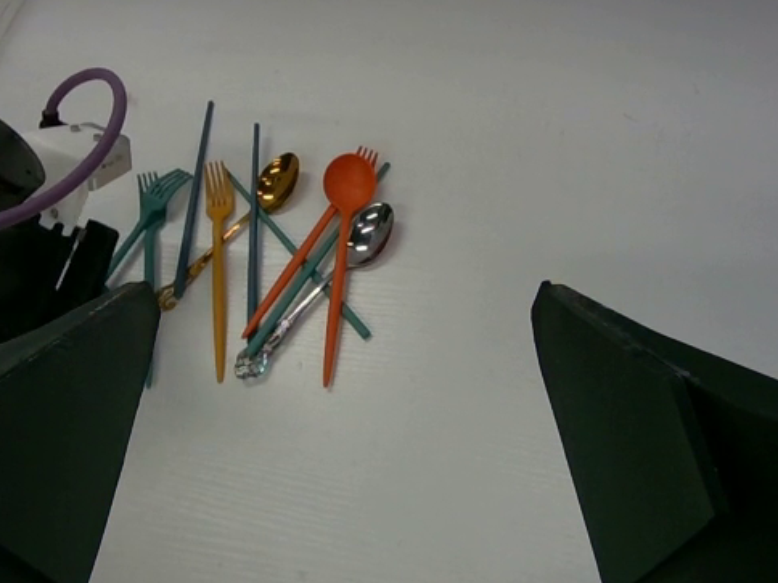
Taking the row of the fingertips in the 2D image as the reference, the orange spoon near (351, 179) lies above it.
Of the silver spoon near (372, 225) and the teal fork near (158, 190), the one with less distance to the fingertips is the silver spoon.
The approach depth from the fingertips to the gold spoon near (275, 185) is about 0.258 m.
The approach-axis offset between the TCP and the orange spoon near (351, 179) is 0.258 m.
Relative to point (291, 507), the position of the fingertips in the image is higher.
